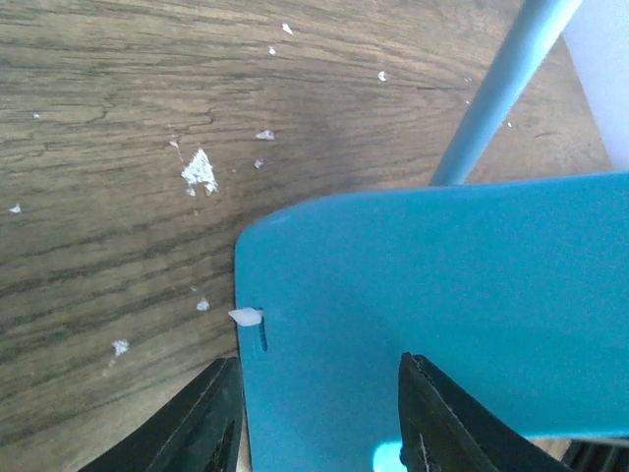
The depth at pixel (456, 322) is 0.098 meters.
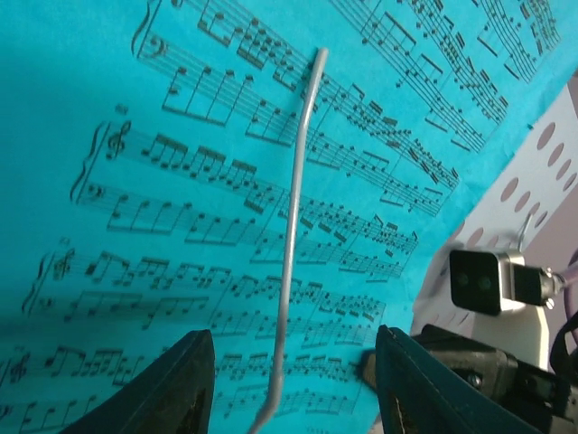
The depth at pixel (190, 112) is 0.097 meters.
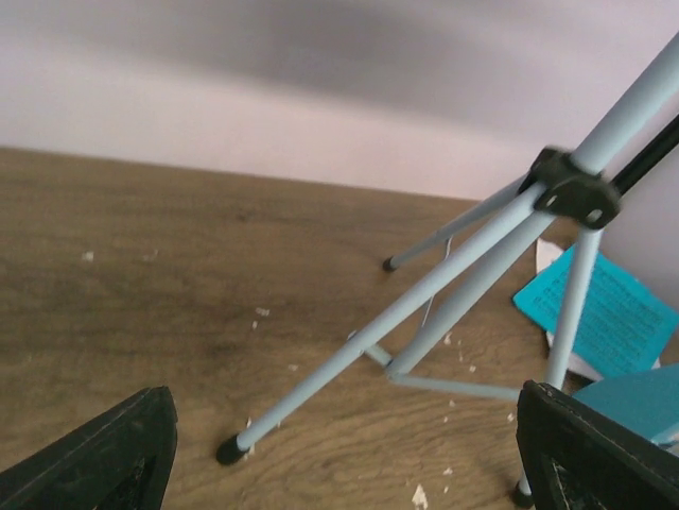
The depth at pixel (562, 406) is 0.078 meters.
